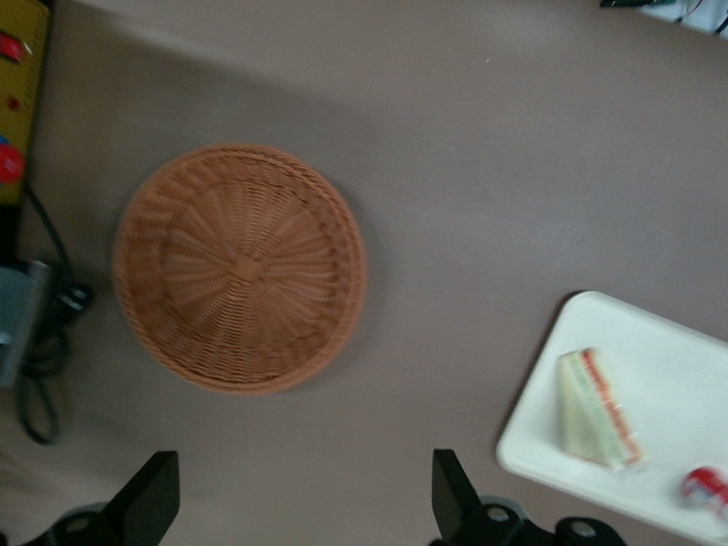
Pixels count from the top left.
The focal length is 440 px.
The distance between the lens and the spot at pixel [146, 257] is 53.3 centimeters.
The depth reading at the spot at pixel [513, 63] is 53.3 centimeters.
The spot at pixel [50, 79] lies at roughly 53.0 centimeters from the camera.
